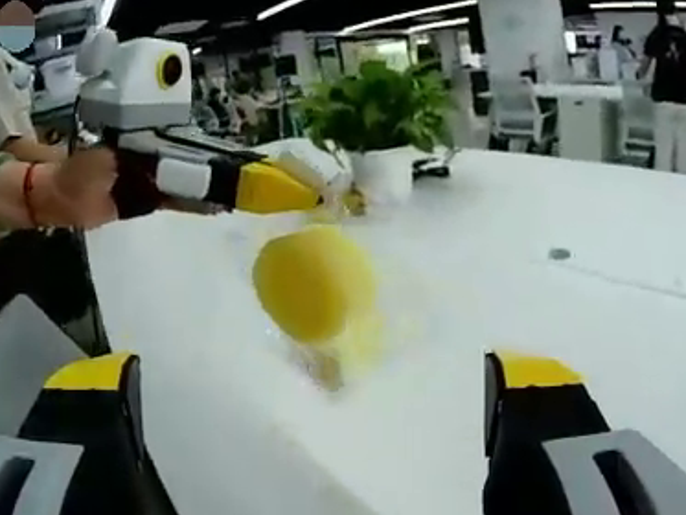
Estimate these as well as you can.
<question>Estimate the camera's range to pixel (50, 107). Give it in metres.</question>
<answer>Roughly 1.649 metres from the viewpoint.</answer>
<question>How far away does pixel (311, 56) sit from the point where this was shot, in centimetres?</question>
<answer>Somewhere near 506.8 centimetres.</answer>
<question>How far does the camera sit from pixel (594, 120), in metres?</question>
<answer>Depth: 2.458 metres.</answer>
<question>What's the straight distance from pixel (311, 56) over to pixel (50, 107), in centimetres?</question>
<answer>Estimated: 420.8 centimetres.</answer>
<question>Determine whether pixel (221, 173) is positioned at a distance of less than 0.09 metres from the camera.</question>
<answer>no</answer>
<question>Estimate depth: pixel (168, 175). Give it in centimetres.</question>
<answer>Estimated at 20.6 centimetres.</answer>
